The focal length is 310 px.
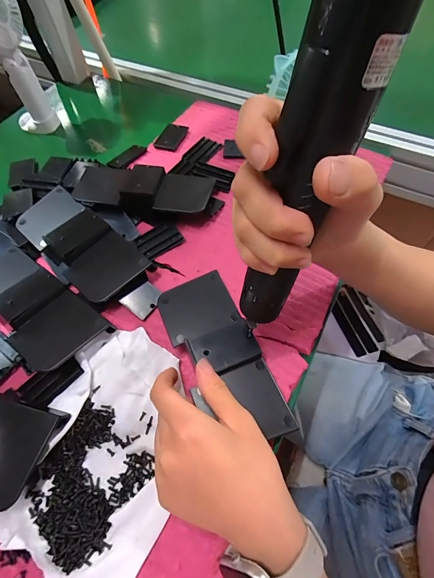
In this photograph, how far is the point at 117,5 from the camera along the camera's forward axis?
3.473ft

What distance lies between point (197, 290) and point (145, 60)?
132.0 cm

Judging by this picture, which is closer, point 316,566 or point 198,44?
point 316,566

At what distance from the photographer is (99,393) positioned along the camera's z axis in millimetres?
283

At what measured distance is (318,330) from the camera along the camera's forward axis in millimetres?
307

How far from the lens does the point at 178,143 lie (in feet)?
1.500

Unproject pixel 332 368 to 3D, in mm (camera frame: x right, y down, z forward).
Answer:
(192, 133, 516)

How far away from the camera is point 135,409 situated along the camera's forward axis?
0.275 m

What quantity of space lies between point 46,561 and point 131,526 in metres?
0.061

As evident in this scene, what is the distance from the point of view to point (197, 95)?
1.765 feet

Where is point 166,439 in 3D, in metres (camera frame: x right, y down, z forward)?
(-0.034, 0.101, 0.207)

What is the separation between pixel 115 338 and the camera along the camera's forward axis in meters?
0.307

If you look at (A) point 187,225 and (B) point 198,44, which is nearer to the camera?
(A) point 187,225

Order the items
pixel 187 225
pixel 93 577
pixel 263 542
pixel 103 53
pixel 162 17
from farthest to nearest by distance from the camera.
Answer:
pixel 162 17 > pixel 103 53 > pixel 187 225 > pixel 93 577 > pixel 263 542

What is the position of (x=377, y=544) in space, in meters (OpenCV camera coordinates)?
(0.174, 0.277, 0.335)

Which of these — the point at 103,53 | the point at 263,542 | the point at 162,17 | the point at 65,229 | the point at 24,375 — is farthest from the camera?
the point at 162,17

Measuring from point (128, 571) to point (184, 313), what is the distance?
0.649 ft

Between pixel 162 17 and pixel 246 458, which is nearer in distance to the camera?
pixel 246 458

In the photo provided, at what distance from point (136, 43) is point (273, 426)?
4.786ft

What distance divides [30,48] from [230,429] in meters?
0.679

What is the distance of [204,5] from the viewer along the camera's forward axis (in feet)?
3.419

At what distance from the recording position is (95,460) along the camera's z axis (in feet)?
0.844

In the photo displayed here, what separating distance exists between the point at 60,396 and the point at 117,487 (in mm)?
92
